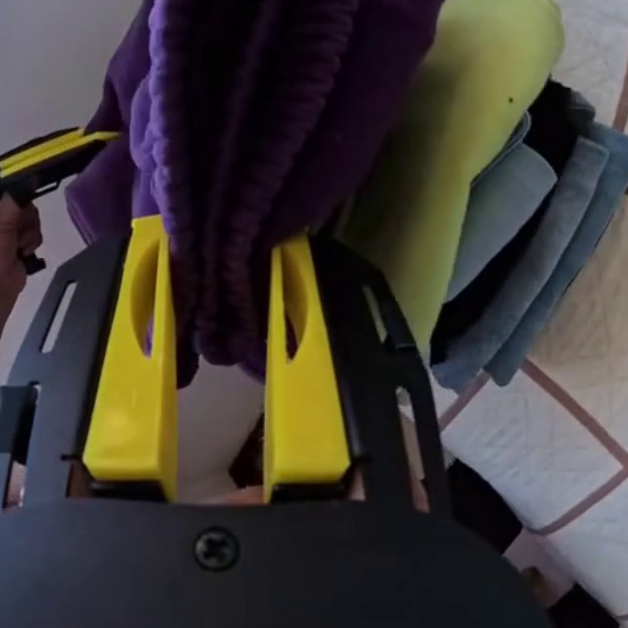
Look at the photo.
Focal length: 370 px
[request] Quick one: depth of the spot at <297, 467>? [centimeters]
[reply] 6.6cm.
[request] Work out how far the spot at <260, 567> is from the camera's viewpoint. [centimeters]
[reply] 4.7cm.
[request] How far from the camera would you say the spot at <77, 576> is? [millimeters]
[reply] 39mm.
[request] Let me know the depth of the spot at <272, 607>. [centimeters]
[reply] 4.3cm.
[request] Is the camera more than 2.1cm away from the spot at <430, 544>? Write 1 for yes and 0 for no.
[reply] 1
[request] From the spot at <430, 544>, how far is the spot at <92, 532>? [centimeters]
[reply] 5.2cm.
